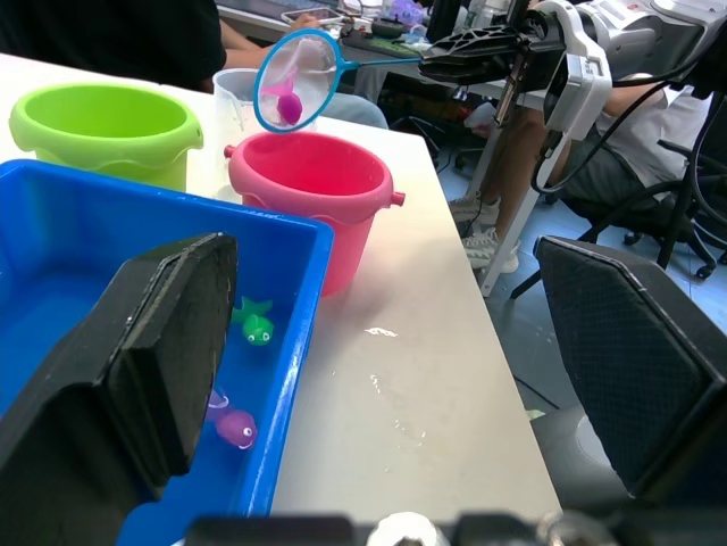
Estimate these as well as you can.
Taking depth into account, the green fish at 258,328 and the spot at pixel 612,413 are 9 inches apart.
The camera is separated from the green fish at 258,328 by 11 inches.
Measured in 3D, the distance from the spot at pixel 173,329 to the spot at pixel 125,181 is 10 inches.
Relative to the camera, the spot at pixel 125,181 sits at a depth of 11 inches.
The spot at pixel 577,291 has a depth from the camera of 3 inches.
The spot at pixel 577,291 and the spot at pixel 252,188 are 9 inches apart.
